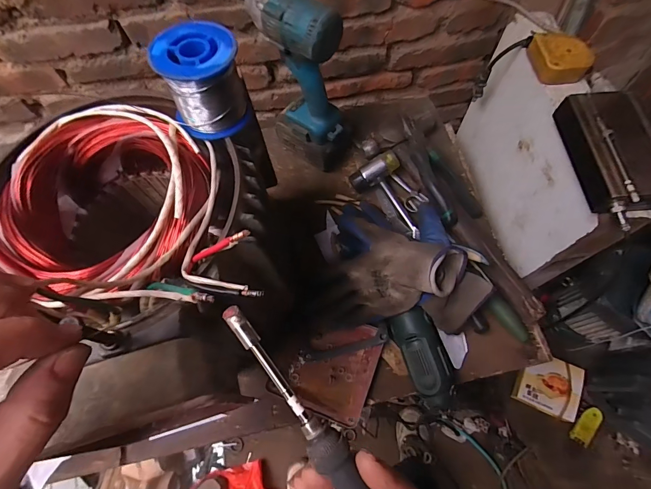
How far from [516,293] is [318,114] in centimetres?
36.5

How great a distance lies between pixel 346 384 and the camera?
18.35 inches

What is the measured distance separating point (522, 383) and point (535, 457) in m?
0.205

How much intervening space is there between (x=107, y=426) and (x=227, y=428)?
271 millimetres

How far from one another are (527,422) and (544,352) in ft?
2.664

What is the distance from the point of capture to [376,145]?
567 millimetres

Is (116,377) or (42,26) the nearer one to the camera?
(116,377)

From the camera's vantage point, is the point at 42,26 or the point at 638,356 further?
the point at 638,356

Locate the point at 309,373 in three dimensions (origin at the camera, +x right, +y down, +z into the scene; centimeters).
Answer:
(-2.2, 16.9, 47.9)

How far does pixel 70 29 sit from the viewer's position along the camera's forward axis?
0.623m

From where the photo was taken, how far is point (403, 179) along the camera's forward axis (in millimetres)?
582

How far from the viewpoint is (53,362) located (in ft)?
0.494

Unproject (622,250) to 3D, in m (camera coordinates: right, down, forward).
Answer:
(0.770, 0.015, 0.944)

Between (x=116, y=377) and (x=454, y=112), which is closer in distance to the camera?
(x=116, y=377)

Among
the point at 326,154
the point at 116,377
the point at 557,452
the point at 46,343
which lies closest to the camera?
the point at 46,343

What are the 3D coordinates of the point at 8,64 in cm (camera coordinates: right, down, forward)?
(-57.6, -32.6, 66.2)

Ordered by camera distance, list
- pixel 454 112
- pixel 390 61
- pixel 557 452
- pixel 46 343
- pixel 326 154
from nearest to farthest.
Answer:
pixel 46 343
pixel 326 154
pixel 390 61
pixel 454 112
pixel 557 452

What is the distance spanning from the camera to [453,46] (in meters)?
0.780

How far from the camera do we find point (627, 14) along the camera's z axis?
566 mm

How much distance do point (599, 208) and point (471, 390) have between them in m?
0.909

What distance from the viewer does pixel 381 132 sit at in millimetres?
571

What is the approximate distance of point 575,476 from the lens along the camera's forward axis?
3.618ft

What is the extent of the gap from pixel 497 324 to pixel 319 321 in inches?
9.03
